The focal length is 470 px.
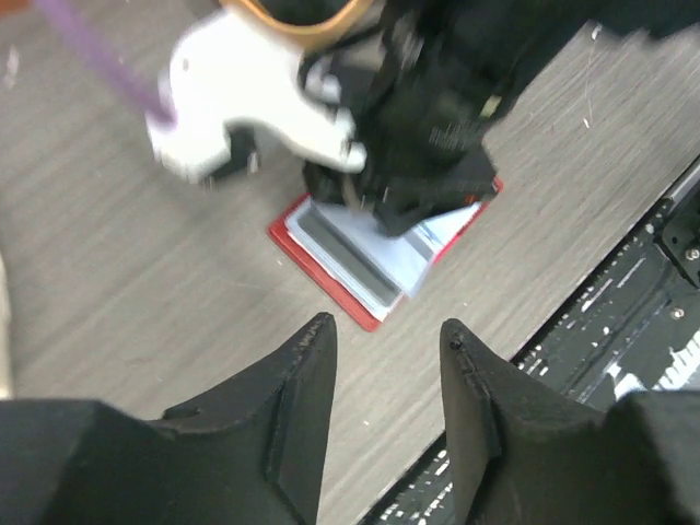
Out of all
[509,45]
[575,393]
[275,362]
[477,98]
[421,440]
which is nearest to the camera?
[275,362]

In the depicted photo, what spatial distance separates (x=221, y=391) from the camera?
87 millimetres

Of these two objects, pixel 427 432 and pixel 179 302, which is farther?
pixel 427 432

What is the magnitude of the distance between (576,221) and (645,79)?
15.5cm

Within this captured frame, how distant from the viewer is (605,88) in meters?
0.396

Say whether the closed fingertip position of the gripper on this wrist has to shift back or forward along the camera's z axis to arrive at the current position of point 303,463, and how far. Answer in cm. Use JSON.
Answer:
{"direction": "back", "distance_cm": 5.4}

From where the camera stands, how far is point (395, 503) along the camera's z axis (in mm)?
340

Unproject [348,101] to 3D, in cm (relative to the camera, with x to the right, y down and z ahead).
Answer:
(0.0, -7.1, 20.9)

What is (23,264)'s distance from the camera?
307mm

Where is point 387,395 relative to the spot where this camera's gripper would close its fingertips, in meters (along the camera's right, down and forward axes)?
(0.017, 0.078, 0.195)

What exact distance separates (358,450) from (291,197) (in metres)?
0.186

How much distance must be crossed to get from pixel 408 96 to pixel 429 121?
1.3 cm

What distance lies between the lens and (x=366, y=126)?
0.679 feet

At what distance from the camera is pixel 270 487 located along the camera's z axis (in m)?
0.070

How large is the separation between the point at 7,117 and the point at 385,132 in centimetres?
25.2

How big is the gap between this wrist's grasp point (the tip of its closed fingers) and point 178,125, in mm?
102

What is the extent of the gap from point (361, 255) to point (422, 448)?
152 mm

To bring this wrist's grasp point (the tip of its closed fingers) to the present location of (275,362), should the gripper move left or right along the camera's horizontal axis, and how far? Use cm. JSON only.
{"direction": "left", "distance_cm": 2.7}

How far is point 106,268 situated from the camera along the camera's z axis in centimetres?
31.5

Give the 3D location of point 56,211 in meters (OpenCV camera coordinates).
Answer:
(-0.183, -0.032, 0.312)

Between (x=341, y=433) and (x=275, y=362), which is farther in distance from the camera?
(x=341, y=433)

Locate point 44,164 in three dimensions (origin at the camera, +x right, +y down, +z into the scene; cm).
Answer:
(-19.1, -6.1, 31.3)

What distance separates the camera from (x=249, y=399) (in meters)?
0.081

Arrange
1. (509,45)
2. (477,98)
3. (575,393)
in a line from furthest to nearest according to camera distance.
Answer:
(575,393) → (477,98) → (509,45)

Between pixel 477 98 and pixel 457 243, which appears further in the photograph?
pixel 457 243

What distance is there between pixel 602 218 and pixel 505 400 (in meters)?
0.370

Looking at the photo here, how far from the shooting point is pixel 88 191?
31.6 centimetres
